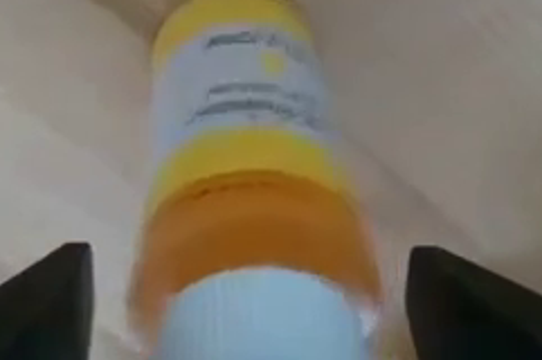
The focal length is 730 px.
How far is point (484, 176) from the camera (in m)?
0.180
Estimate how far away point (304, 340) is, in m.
0.081
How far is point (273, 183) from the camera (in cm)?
9.6
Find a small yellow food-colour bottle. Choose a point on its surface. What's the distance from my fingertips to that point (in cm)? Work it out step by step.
Where the fingertips would meet: pixel (261, 279), depth ≈ 10.9 cm
Small yellow food-colour bottle: pixel (255, 273), depth ≈ 8.6 cm
Ahead = object depth - fingertip depth = 8.6 - 10.9 = -2.3 cm
Right of the fingertips ≈ -0.3 cm
Down from the fingertips ≈ -0.5 cm
Straight-line distance = √(ahead² + right² + down²) = √((-2.3)² + (-0.3)² + (-0.5)²) = 2.4 cm
